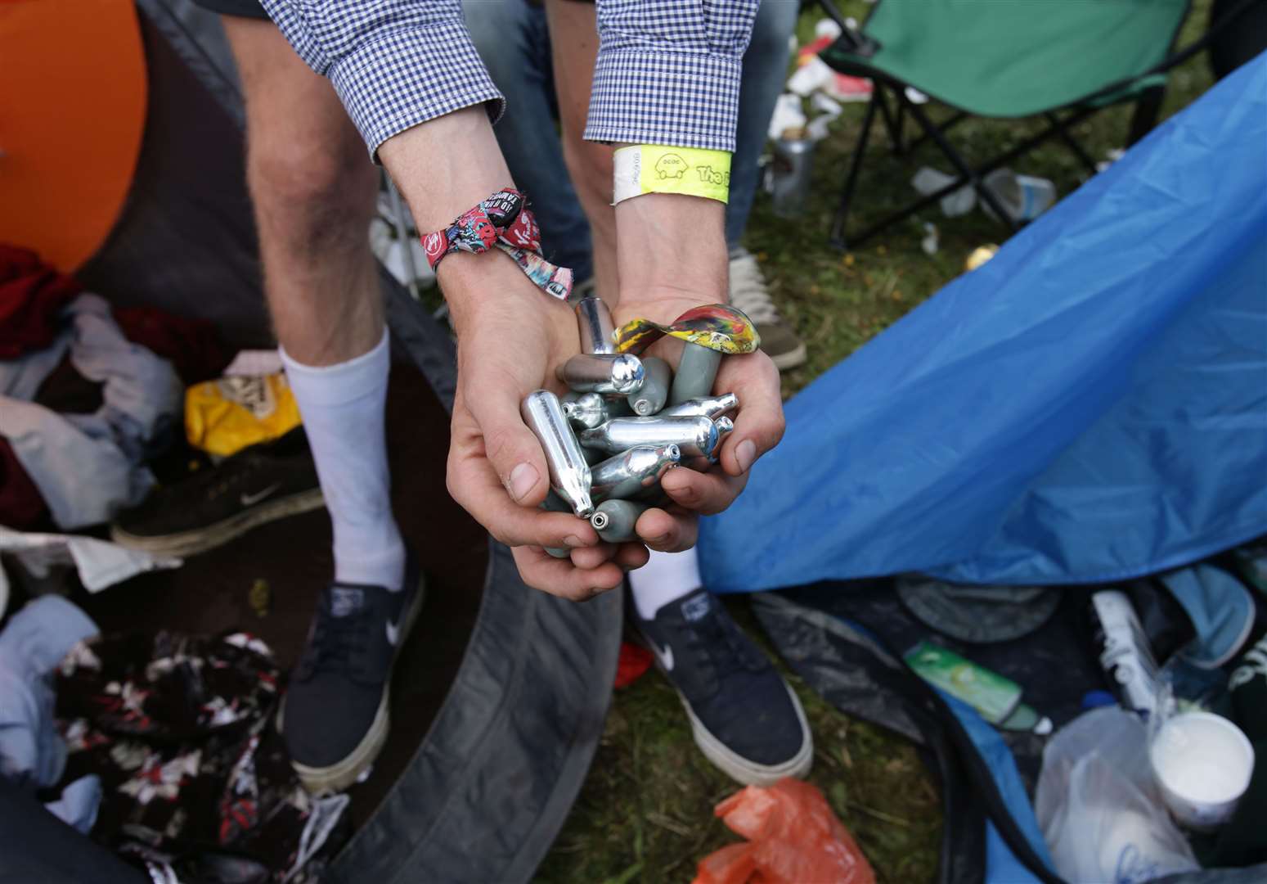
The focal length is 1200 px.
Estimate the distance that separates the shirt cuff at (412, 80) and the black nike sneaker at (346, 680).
Straight line: 57.0cm.
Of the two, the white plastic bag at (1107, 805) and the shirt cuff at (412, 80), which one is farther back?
The white plastic bag, it's more distant.
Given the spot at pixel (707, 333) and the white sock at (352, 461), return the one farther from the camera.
The more distant is the white sock at (352, 461).
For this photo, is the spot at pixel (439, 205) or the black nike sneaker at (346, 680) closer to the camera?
the spot at pixel (439, 205)
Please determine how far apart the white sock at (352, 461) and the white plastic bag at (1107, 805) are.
roughly 71.3cm
